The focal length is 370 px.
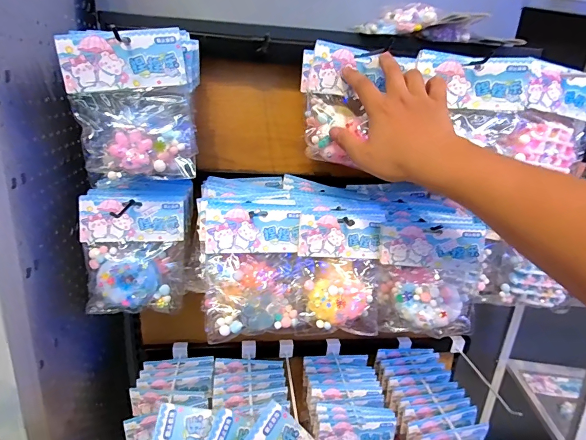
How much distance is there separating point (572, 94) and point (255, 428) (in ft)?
1.84

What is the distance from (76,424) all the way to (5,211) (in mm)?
458

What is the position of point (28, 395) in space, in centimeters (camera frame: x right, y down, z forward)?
(-31.6, 20.9, 44.1)

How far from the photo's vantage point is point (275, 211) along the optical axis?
1.534 ft

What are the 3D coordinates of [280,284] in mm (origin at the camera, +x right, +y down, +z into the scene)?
(-16, 83, 478)

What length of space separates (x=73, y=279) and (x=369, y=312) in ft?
1.67

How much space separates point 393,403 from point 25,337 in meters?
0.58

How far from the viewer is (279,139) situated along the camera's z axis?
62.4cm

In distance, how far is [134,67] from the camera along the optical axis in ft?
1.32

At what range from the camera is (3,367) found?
402 mm

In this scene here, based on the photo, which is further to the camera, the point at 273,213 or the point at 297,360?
the point at 297,360

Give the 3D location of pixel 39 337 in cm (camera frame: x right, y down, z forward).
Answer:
(-35.7, 16.5, 51.9)

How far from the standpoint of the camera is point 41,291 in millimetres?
520

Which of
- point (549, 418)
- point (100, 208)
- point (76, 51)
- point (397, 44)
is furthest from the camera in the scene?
point (549, 418)

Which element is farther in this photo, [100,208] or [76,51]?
[100,208]

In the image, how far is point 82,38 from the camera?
387 millimetres

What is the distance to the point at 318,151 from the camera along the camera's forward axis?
0.49 m

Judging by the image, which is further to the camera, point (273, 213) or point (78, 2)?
point (78, 2)

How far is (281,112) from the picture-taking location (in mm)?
603

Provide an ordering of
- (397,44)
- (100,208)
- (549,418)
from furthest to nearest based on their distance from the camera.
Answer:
1. (549,418)
2. (397,44)
3. (100,208)

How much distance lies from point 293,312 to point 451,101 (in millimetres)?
330

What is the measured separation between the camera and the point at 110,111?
1.350 feet

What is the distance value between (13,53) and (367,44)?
0.47 m
